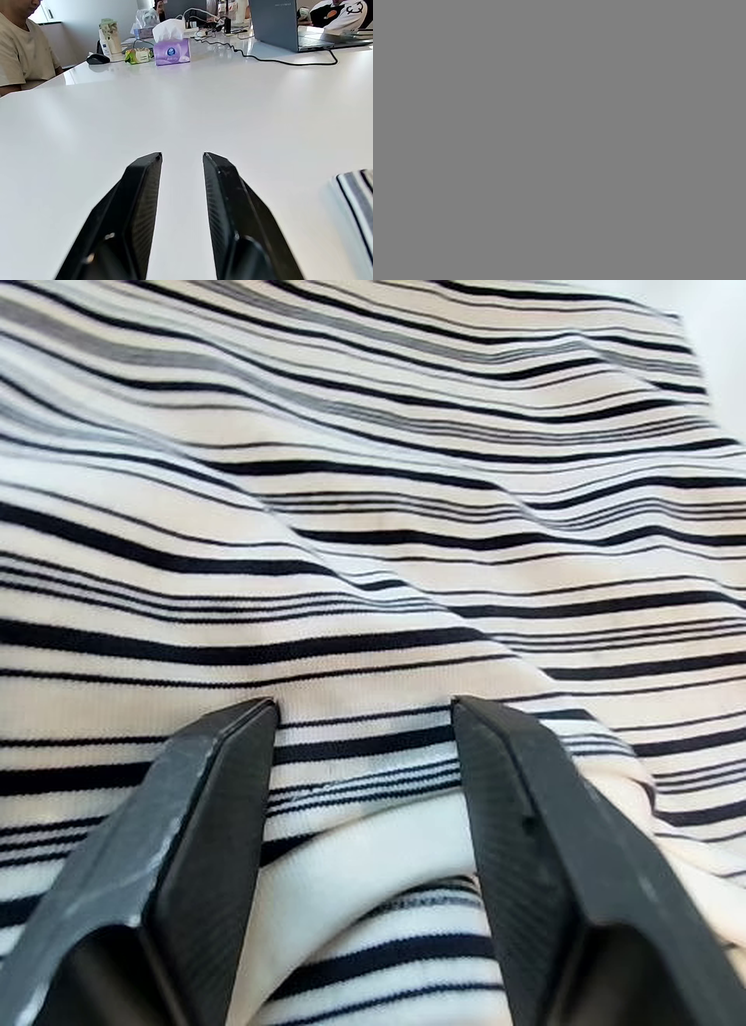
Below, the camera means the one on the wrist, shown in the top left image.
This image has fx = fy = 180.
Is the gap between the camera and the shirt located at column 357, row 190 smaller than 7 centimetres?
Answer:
nope
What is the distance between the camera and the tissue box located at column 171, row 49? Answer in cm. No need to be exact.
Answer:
58 centimetres
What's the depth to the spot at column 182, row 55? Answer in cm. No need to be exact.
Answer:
59 centimetres
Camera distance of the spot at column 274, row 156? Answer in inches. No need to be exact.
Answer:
8 inches
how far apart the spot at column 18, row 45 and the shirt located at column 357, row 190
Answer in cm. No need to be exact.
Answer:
125 centimetres
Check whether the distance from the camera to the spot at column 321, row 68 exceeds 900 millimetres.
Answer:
nope
